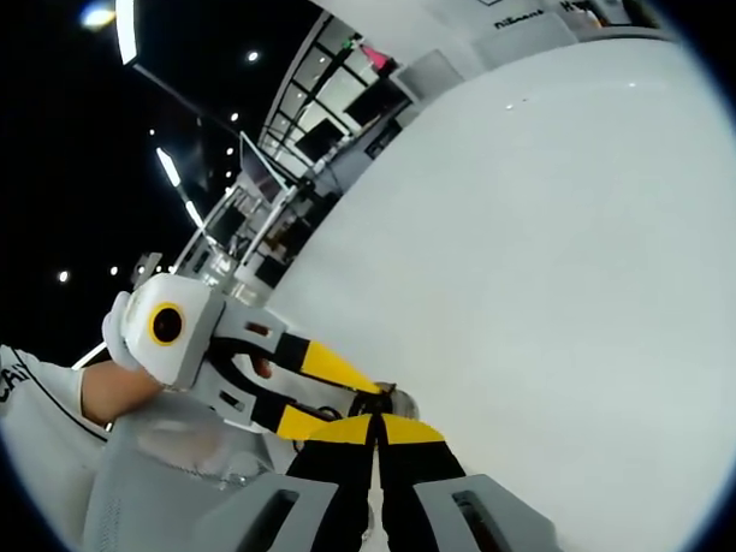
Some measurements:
The surface at column 348, row 179 sits deeper in the scene than the surface at column 463, row 408, by 2.1 meters.
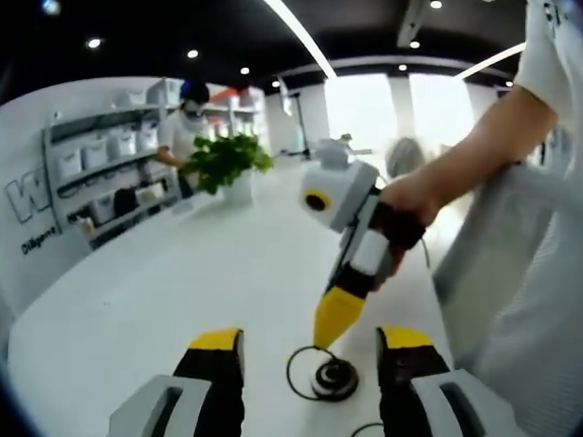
The surface at column 299, row 284 sits deeper in the scene than the surface at column 394, row 199, by 0.1 meters.
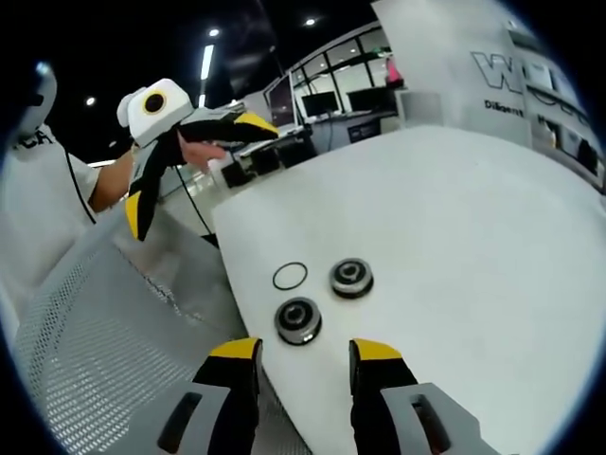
The surface at column 403, row 174 sits deeper in the scene than the surface at column 279, row 312, by 0.2 meters.
